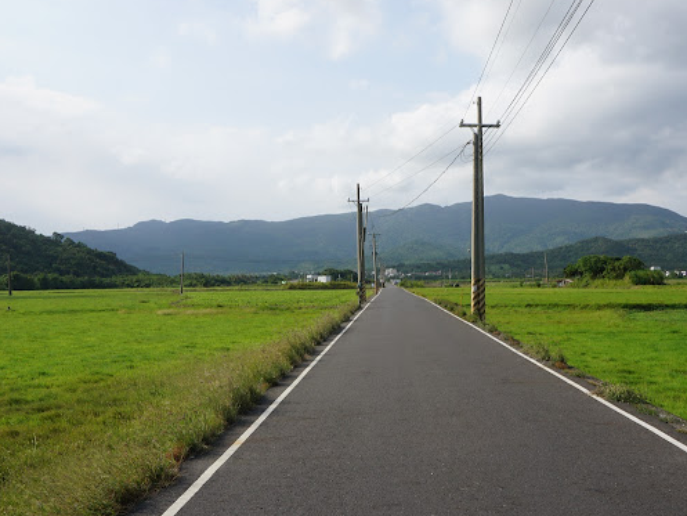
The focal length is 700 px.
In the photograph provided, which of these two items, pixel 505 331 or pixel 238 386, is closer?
pixel 238 386

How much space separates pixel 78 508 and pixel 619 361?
15906 mm

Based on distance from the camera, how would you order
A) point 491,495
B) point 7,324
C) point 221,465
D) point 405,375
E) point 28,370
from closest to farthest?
1. point 491,495
2. point 221,465
3. point 405,375
4. point 28,370
5. point 7,324

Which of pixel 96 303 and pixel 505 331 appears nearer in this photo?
pixel 505 331

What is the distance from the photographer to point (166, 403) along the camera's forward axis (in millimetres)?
11501

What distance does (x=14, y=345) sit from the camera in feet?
95.5

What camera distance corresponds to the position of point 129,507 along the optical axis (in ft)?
20.6

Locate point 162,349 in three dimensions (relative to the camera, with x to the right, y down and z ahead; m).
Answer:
(-6.35, 3.22, 25.60)

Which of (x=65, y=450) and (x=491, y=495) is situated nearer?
(x=491, y=495)

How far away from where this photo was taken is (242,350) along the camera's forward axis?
71.6 ft

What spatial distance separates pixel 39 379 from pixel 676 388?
15.2 m

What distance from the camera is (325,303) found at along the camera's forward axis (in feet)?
200

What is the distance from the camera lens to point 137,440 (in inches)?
342

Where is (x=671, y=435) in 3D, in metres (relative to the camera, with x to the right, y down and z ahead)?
(4.15, 2.25, 8.65)

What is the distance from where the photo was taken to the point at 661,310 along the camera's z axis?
46.1m

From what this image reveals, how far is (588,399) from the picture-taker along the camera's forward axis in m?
11.2

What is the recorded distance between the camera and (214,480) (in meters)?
6.98

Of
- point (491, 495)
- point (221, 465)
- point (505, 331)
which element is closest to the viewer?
point (491, 495)

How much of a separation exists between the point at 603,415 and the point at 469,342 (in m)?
11.5

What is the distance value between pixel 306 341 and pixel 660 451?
45.9 ft

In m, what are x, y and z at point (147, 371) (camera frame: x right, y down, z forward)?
(-5.18, 3.02, 19.33)

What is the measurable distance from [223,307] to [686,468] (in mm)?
53126

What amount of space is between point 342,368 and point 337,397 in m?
4.07
